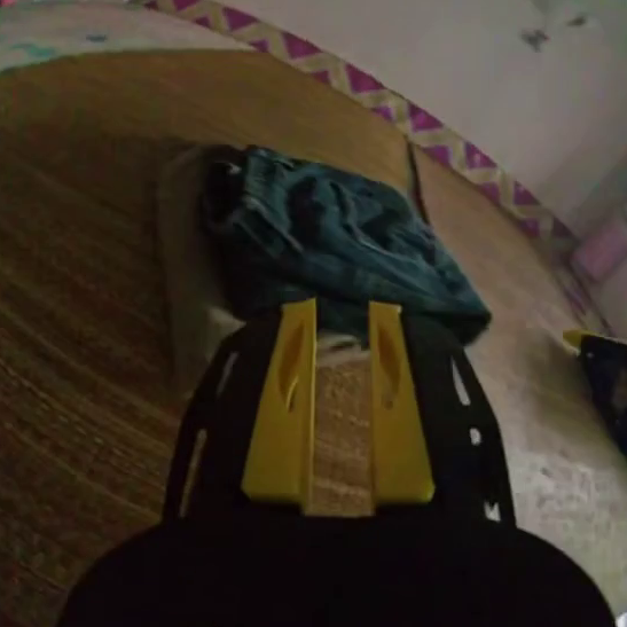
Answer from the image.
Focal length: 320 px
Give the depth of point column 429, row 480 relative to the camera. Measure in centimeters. 6.2cm
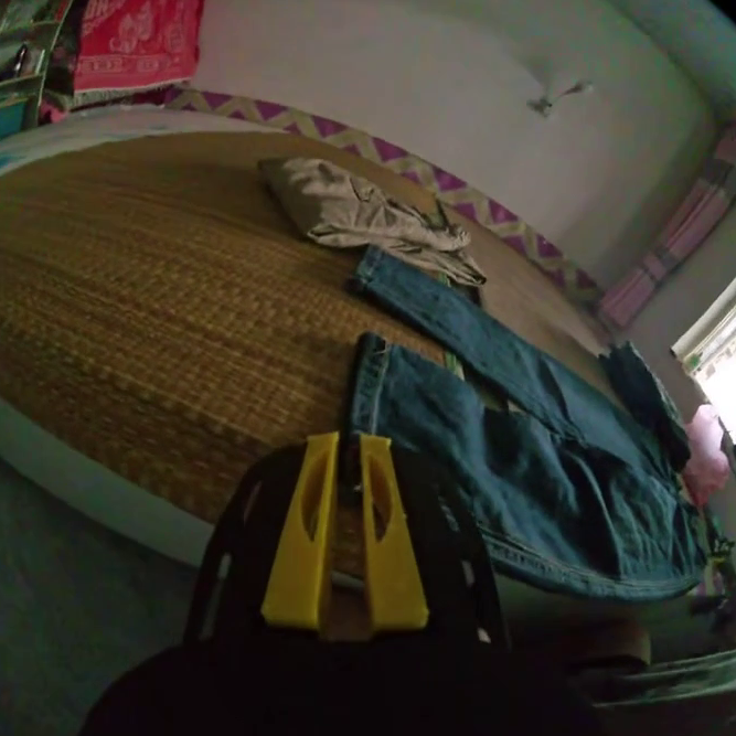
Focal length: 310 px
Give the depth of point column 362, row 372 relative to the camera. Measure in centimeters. 28.0cm
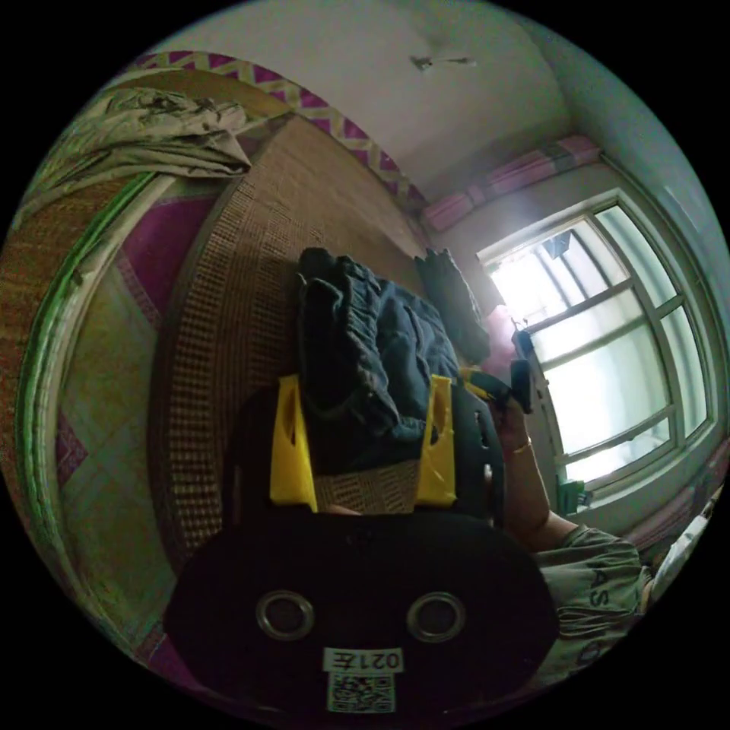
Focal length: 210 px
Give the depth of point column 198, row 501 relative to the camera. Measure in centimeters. 9.9cm
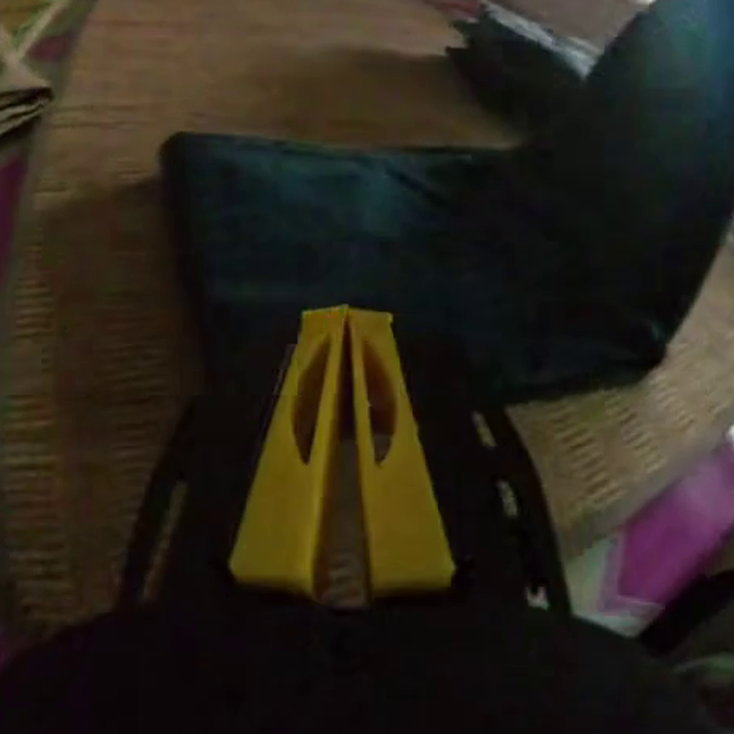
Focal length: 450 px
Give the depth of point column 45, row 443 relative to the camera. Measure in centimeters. 21.5cm
